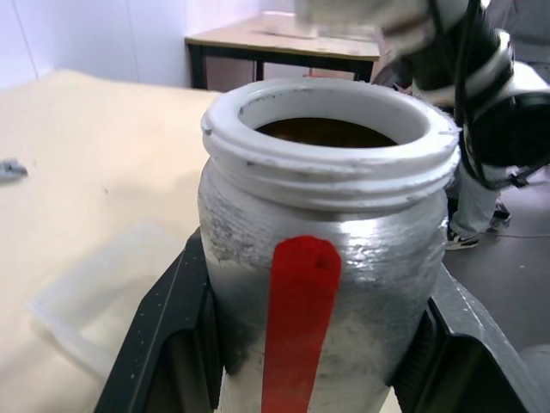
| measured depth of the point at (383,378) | 66 millimetres |
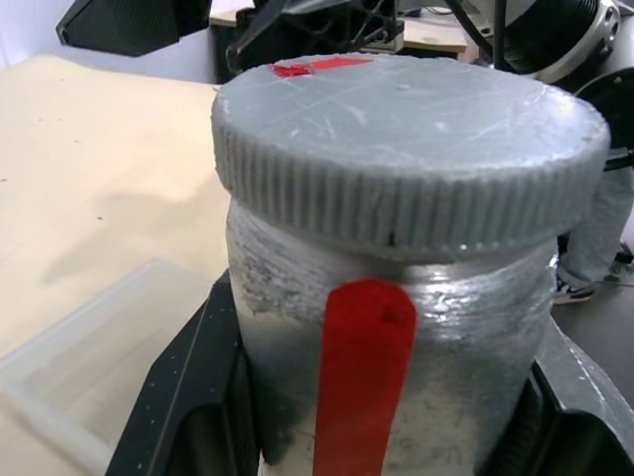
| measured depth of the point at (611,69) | 254 millimetres |
